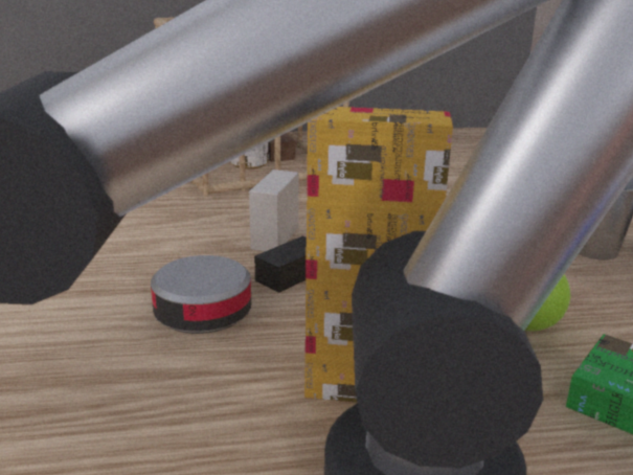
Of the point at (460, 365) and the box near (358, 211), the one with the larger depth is the box near (358, 211).
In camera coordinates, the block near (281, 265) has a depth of 616 millimeters.
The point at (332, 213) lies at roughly 424 millimeters from the camera.
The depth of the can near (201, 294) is 549 millimeters.
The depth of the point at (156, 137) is 286 millimeters.
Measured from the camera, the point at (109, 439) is 442 millimeters away.
